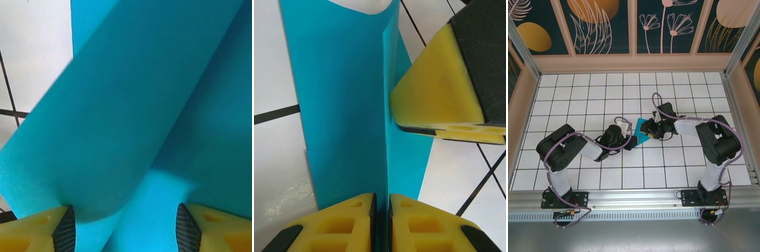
Measured at the fingertips, my distance to the sheet at (190, 86) is five centimetres.
